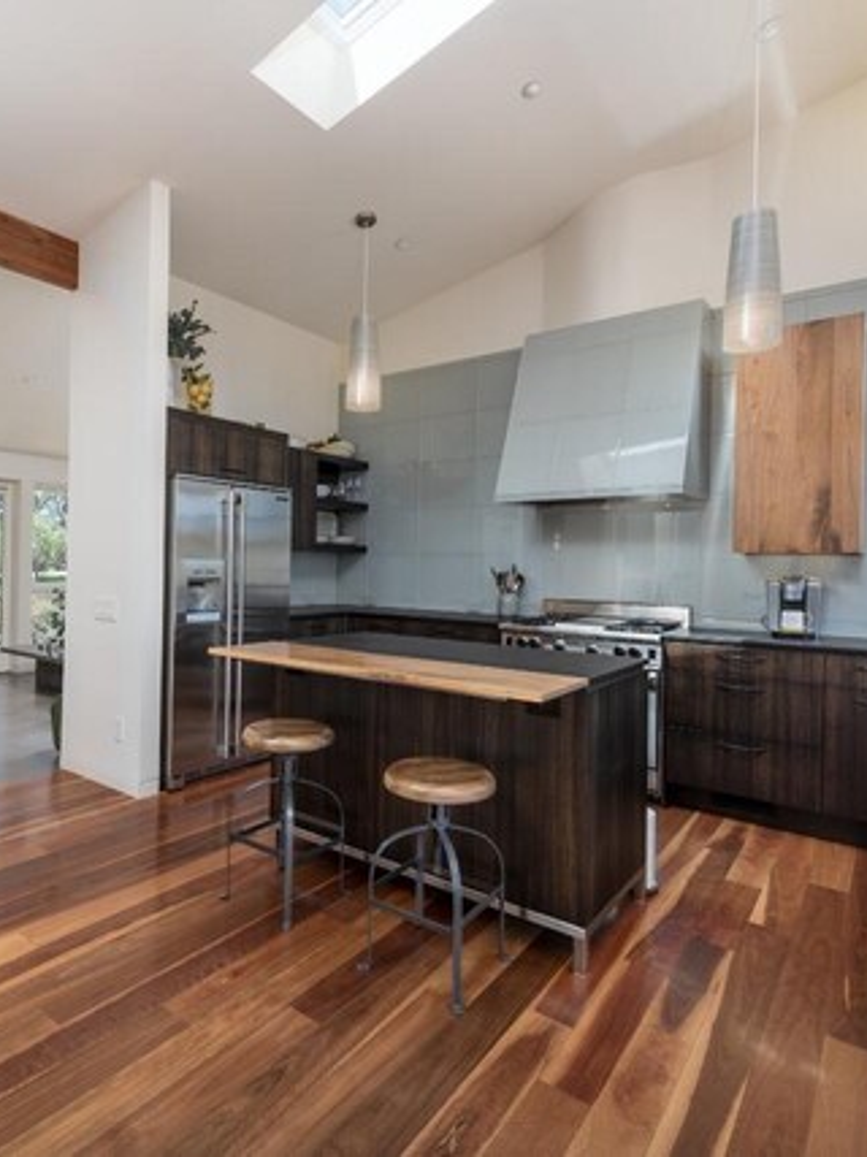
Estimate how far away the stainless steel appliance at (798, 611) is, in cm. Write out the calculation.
Endpoints: (794, 575), (794, 638)
True span: about 33.0 cm
Span in pixels = 638 - 575 = 63 px
Focal length: about 710 px
Distance from the camera = focal length * true span / span in pixels = 710 * 33.0 / 63 = 371.9 cm
